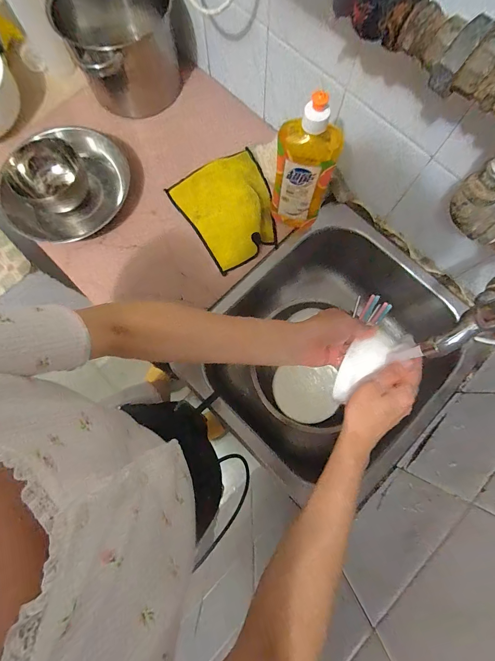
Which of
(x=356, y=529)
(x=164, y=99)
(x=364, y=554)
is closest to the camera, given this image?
(x=364, y=554)

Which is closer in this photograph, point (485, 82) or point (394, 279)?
point (485, 82)

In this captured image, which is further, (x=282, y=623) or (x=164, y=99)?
(x=164, y=99)

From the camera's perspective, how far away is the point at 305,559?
0.274 meters

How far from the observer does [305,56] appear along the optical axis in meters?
0.420

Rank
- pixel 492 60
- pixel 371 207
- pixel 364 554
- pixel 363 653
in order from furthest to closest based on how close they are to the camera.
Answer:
1. pixel 371 207
2. pixel 364 554
3. pixel 363 653
4. pixel 492 60

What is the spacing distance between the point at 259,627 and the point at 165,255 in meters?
0.486

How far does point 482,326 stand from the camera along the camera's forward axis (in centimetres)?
26.7

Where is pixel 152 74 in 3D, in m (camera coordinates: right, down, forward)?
(-0.167, -0.449, 0.529)

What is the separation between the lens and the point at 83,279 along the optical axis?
0.511 m

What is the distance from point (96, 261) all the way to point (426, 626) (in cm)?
60.6

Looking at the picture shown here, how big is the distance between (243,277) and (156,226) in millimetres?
181

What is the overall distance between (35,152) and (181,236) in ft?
0.828

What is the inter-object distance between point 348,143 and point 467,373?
0.397 m

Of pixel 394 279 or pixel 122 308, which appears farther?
pixel 394 279

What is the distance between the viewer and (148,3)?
0.542 meters

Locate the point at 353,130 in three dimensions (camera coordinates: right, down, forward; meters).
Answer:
(0.155, -0.291, 0.438)

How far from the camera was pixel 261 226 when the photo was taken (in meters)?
0.523

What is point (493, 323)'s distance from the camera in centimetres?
26.1

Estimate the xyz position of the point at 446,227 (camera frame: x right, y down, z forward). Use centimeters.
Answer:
(29.0, -14.9, 43.8)

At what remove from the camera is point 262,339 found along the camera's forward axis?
12.93 inches

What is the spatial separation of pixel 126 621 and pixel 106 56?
26.02 inches

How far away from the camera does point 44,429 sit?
0.205 meters
